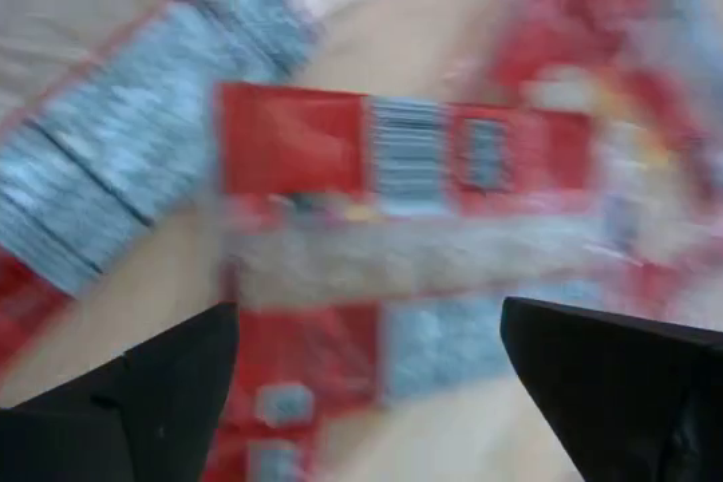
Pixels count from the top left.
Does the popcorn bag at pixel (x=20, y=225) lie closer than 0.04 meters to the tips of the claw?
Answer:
nope
